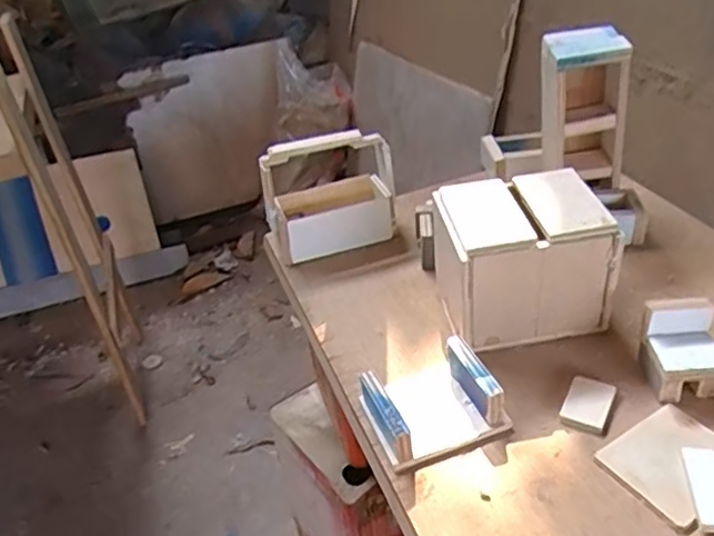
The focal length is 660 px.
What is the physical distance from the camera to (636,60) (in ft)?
3.615

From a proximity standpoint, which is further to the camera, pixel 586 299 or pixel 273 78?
pixel 273 78

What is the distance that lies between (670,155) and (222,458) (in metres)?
1.182

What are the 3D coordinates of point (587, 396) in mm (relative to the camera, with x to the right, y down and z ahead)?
(221, 123, 624)

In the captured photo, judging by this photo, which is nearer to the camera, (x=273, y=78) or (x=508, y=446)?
(x=508, y=446)

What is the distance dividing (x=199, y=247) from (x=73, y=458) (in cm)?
93.4

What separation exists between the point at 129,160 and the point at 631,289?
184.5cm

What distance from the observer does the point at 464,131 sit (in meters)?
1.648

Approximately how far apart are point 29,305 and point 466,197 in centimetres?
183.9

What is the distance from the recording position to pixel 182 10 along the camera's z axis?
230.8cm

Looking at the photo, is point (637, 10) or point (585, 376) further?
point (637, 10)

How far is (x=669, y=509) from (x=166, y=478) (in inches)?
50.35

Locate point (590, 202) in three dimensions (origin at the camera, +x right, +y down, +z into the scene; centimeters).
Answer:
(23.3, -6.5, 65.6)

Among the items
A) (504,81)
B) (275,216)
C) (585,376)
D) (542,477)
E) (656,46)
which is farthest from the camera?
(504,81)

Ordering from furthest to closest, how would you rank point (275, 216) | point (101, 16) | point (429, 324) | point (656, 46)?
1. point (101, 16)
2. point (656, 46)
3. point (275, 216)
4. point (429, 324)

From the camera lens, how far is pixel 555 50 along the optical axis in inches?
29.79

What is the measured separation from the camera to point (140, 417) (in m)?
1.706

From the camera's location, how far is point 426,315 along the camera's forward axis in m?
0.766

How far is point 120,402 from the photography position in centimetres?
176.8

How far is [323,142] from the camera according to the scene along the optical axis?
0.835 m

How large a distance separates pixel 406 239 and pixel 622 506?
45.1 centimetres

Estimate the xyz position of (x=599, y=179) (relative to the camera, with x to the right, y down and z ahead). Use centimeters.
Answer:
(32.4, -11.8, 87.6)

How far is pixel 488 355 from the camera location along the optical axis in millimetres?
688
